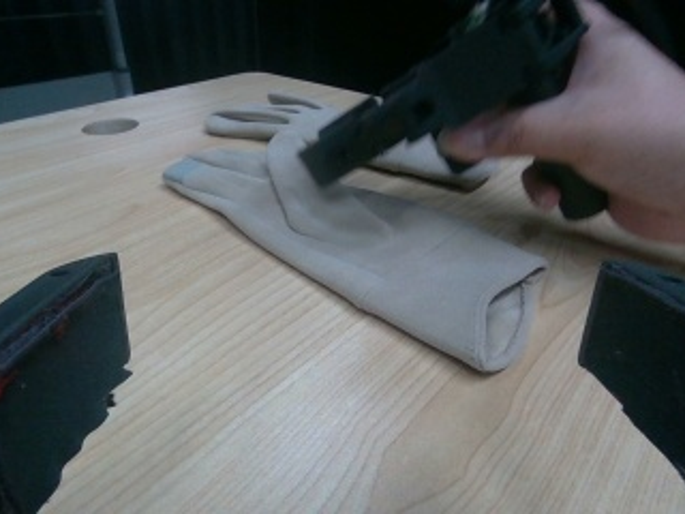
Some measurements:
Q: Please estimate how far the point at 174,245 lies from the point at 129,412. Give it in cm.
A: 11.1 cm.
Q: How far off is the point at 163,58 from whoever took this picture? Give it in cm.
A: 96.3 cm.
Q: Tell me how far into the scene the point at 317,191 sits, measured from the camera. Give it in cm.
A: 26.7 cm.
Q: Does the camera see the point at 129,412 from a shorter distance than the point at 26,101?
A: Yes.
